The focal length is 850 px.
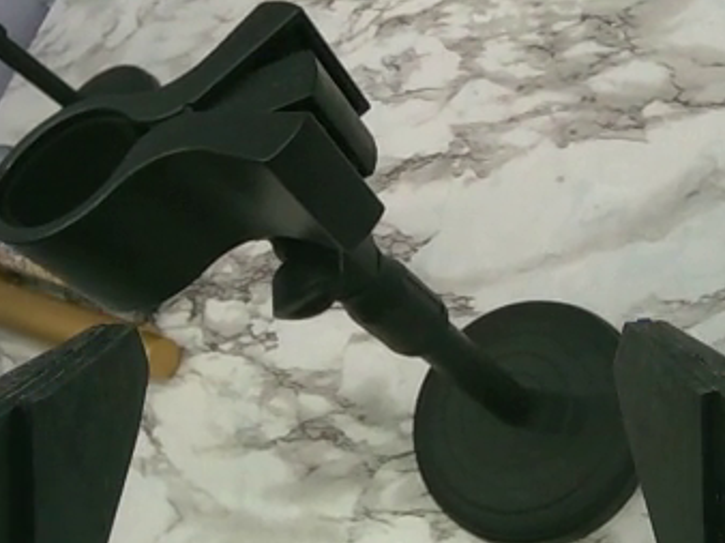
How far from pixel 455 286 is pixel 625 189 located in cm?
9.8

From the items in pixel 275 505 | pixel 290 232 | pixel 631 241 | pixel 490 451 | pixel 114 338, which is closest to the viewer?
pixel 114 338

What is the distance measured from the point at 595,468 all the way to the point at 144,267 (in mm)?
207

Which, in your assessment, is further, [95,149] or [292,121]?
[95,149]

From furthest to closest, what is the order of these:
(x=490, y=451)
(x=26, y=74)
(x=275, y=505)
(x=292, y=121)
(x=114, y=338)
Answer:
(x=26, y=74), (x=275, y=505), (x=490, y=451), (x=292, y=121), (x=114, y=338)

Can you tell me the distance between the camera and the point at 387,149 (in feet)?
1.65

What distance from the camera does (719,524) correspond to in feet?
0.33

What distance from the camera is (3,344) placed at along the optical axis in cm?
61.4

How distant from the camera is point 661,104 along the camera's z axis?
1.365ft

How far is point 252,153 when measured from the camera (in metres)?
0.18

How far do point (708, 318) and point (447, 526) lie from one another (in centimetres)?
14.6

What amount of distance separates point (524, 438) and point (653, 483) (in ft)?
0.76

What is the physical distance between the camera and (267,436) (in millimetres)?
453

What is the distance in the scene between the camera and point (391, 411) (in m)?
0.42

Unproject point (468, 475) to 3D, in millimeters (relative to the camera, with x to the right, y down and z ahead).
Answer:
(46, 88, 366)

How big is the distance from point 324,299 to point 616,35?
0.30 metres

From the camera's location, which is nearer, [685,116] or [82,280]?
[82,280]

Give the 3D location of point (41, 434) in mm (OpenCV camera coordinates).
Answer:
(-41, 21, 111)

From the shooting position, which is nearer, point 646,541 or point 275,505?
point 646,541

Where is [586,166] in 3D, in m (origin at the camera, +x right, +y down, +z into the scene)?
(0.115, -0.054, 0.423)

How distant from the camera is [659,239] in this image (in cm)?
38.3

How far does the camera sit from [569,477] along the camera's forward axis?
0.34 m

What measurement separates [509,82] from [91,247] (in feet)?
1.06
